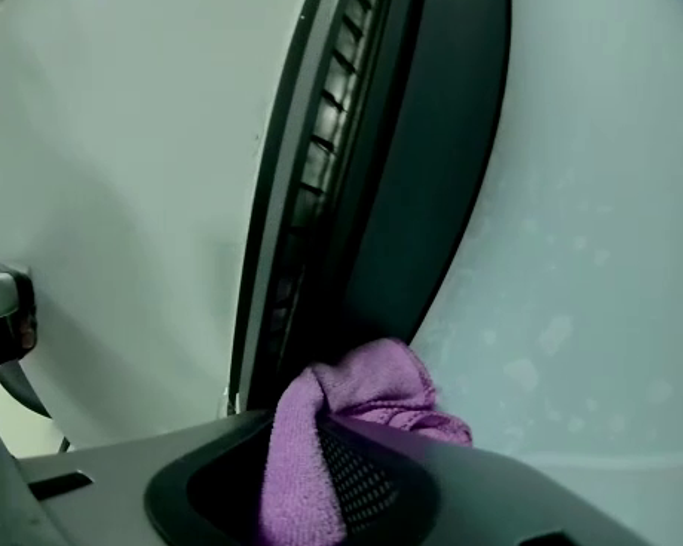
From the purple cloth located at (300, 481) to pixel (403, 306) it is 9.6 cm.
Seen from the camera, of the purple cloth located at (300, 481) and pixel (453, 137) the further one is pixel (453, 137).
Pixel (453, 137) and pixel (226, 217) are 15.4 cm apart.
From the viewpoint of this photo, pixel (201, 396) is 19.6 cm away.
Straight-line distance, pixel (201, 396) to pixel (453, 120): 31.7 cm.
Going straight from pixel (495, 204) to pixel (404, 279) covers 5.7 cm.
